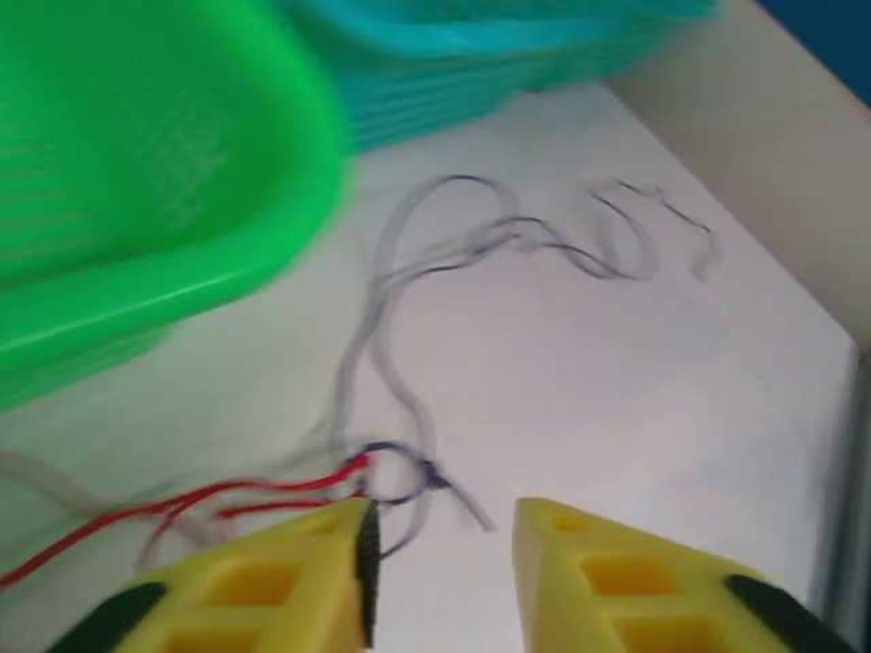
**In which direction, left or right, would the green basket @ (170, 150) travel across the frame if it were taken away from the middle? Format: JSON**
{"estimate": "left"}

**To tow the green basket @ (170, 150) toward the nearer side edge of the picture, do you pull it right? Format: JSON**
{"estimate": "no"}

